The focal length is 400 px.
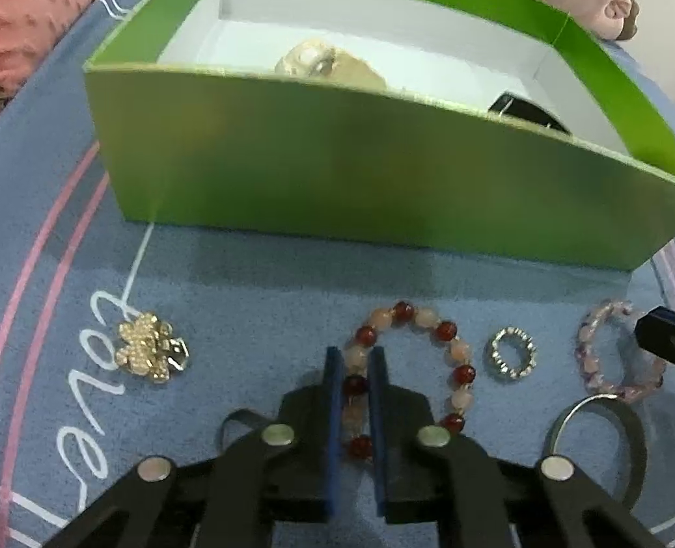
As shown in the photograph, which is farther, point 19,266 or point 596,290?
point 596,290

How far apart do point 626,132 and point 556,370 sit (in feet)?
0.559

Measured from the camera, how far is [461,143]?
0.117 m

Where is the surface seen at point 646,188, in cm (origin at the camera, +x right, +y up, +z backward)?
(13.3, 3.6, -13.2)

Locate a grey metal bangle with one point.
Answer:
(605, 429)

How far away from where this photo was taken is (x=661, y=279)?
20.1 cm

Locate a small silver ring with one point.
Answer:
[511, 354]

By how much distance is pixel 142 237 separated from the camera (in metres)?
0.146

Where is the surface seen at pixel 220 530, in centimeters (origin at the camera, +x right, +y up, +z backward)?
(-1.9, -4.1, -5.2)

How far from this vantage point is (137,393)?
11.7 cm

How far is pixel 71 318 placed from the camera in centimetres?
12.3

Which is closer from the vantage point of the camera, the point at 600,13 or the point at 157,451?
the point at 157,451

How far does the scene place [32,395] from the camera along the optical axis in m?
0.105

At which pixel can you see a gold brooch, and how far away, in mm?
[150, 346], 117 mm

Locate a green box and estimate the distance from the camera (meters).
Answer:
[390,175], 0.130 meters

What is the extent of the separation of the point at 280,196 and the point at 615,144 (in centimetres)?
22.6

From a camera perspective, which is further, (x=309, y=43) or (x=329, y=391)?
(x=309, y=43)

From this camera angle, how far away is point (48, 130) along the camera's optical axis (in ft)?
0.531

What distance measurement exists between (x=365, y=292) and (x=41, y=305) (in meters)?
0.128

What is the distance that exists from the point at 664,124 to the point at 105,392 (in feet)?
0.999

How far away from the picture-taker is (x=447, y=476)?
0.066 meters
